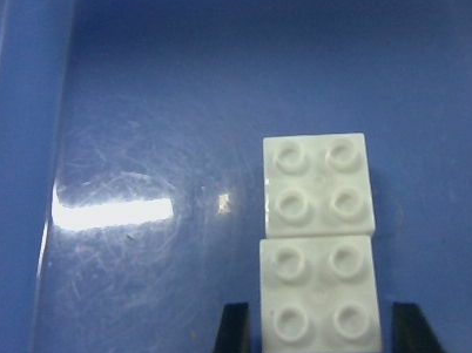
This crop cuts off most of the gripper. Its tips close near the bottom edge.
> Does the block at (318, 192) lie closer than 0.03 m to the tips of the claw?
No
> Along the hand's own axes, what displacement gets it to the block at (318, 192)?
Left 0.001 m, up 0.042 m and forward 0.007 m
